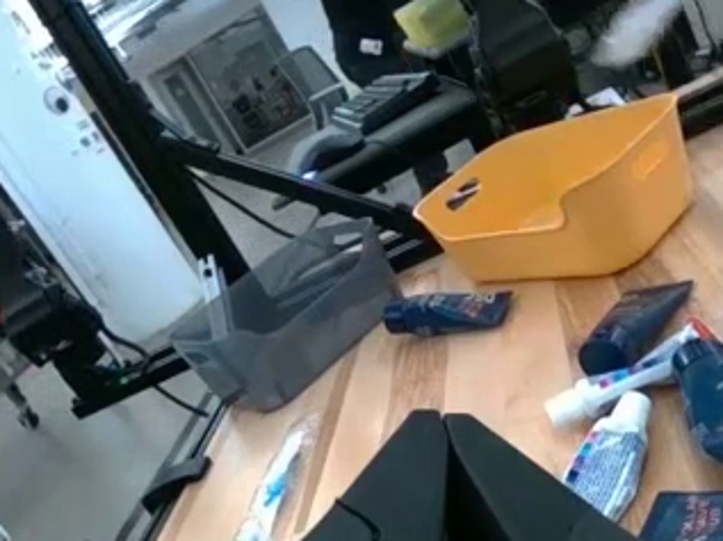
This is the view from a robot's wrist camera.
The orange bin seen at 566,199, when compared with the grey bin seen at 263,338 in the photo, sits on the right.
Sliding the orange bin seen at 566,199 over to the grey bin seen at 263,338 would move it in the image in this vertical direction: down.
